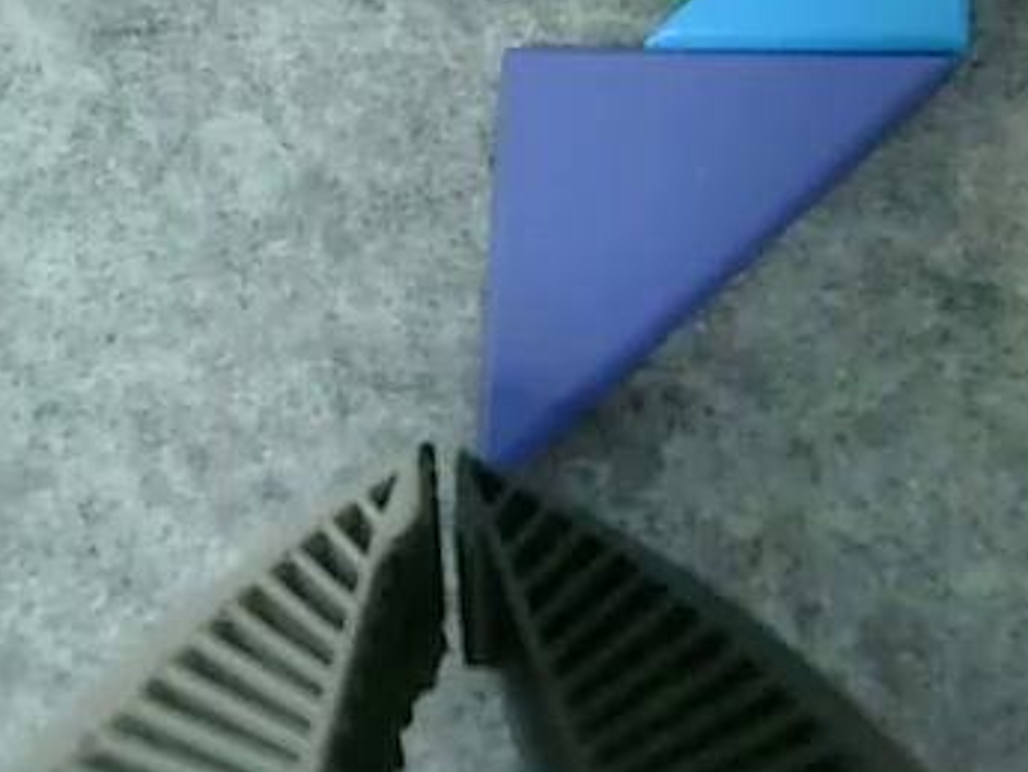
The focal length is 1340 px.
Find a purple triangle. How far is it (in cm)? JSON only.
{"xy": [651, 168], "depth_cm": 14.0}
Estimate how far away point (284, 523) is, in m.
0.146
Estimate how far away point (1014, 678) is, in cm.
13.3
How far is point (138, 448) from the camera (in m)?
0.150
